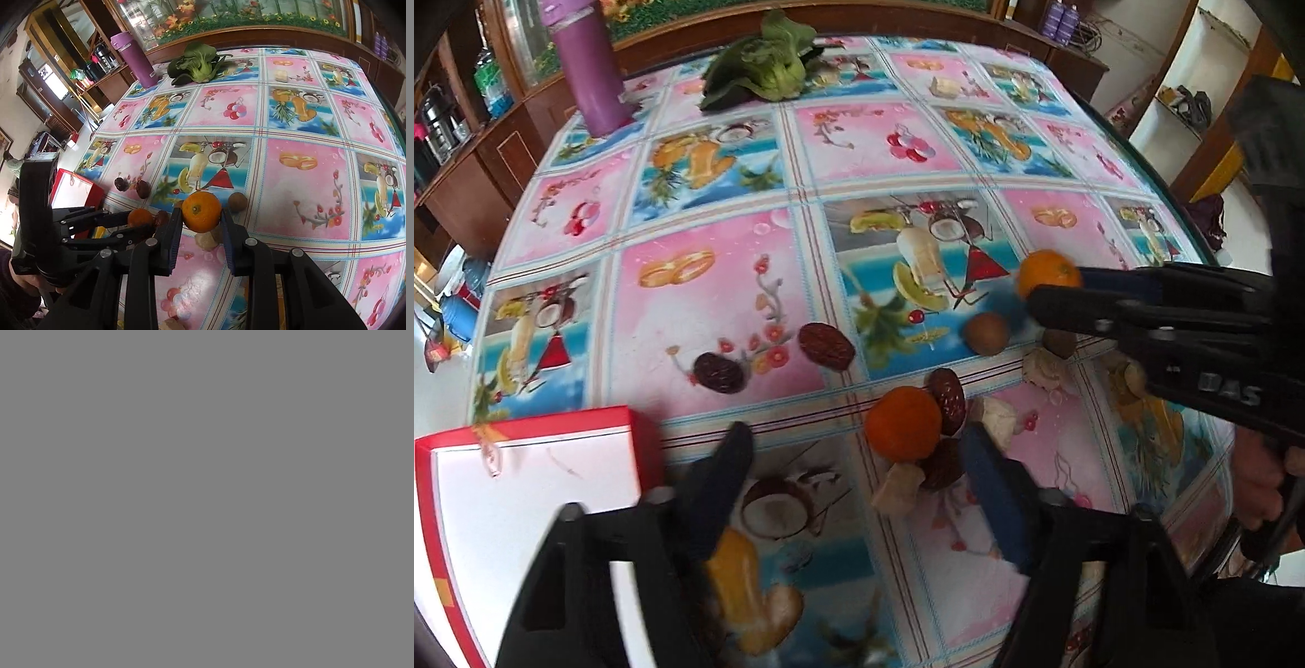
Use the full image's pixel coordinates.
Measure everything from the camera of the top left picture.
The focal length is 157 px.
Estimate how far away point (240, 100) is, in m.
0.260
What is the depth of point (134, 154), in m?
0.280
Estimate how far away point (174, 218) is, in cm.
10.3
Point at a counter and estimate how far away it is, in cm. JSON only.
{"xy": [292, 121], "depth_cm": 20.3}
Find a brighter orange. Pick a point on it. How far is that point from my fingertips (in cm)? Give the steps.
Where the fingertips would meet: at (202, 214), depth ~ 12.9 cm
Brighter orange: at (202, 212), depth ~ 10.8 cm
Ahead = object depth - fingertip depth = 10.8 - 12.9 = -2.1 cm
Right of the fingertips ~ -0.1 cm
Down from the fingertips ~ -0.8 cm
Distance = sqrt(ahead**2 + right**2 + down**2) = sqrt((-2.1)**2 + (-0.1)**2 + (-0.8)**2) = 2.2 cm
